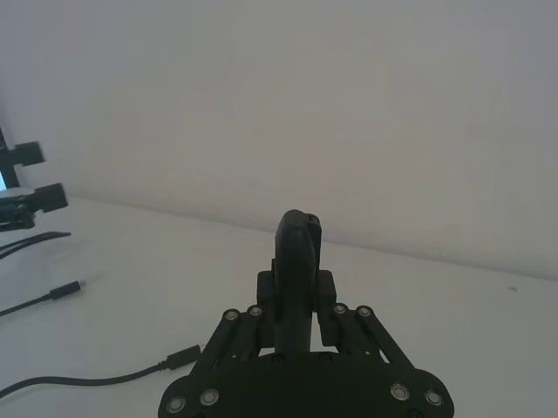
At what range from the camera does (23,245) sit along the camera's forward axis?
0.453m

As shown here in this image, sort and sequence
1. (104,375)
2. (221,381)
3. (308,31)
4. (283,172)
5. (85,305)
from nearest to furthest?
(221,381) → (104,375) → (85,305) → (308,31) → (283,172)

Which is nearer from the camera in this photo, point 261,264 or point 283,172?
point 261,264

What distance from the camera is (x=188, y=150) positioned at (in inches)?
20.85

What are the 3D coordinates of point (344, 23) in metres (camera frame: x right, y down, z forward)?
(0.074, -0.204, 0.375)

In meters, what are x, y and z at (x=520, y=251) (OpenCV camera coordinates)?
(0.287, 0.050, 0.401)

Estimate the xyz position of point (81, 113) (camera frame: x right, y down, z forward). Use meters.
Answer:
(-0.338, -0.166, 0.589)

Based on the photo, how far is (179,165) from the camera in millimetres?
549

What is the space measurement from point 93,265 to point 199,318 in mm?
164

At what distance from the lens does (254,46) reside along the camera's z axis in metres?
0.426

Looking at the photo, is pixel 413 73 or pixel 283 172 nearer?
pixel 413 73

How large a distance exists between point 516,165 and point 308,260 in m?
0.332

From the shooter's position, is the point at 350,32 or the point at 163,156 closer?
the point at 350,32

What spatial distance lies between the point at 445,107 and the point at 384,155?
0.273 ft

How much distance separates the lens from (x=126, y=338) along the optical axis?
29.3cm

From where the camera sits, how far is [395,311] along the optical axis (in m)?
0.318

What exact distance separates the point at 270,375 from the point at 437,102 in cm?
35.8

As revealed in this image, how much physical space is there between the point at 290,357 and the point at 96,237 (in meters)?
0.404

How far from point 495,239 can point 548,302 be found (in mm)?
93

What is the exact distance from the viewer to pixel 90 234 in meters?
0.444

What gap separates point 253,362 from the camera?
108 mm

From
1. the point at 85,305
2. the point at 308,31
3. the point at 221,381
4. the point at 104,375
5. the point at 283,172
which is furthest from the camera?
the point at 283,172

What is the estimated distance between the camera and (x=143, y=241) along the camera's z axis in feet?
1.374
